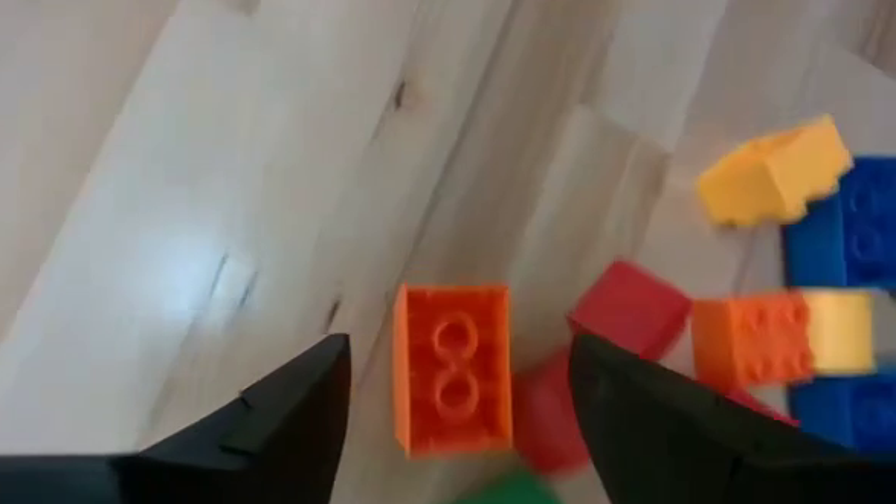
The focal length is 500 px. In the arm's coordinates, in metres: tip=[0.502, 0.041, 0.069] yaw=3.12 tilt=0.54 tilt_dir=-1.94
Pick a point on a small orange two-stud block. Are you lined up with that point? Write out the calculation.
Small orange two-stud block: at (452, 367)
Where the gripper would land: (425, 356)
Error right in the image ≈ 0.008 m
Error up in the image ≈ -0.003 m
Image right, in the arm's axes = (cos(yaw), sin(yaw)) = (cos(3.12), sin(3.12)) = (-1.000, 0.022)
Image up, in the arm's axes = (-sin(yaw), cos(yaw)) = (-0.022, -1.000)
Move = error right · image right + error up · image up = 0.008 · (-1.000, 0.022) + (-0.003) · (-0.022, -1.000) = (-0.008, 0.003) m
New position = tip + move = (0.502, 0.041) + (-0.008, 0.003) = (0.494, 0.044) m
Length of the move = √((-0.008)² + 0.003²) = 0.009 m
Lined up (within 0.02 m)? 0.009 < 0.02, so yes
